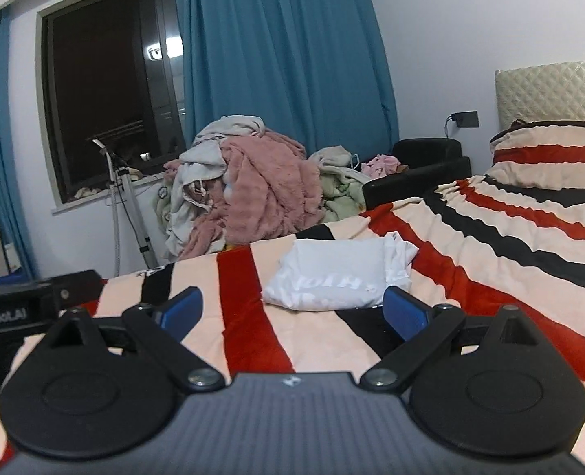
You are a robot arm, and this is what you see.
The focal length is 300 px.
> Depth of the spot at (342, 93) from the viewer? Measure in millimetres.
Depth: 1860 millimetres.
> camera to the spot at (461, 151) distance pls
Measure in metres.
I'd say 1.522 metres.
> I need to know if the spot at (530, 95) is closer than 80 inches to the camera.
yes
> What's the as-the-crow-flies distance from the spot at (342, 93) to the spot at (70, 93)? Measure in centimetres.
Around 189.4 centimetres, point to point.
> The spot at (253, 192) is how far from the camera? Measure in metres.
The camera is 1.229 metres from the spot at (253, 192).
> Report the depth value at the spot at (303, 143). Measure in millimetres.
I'd estimate 1862 millimetres.
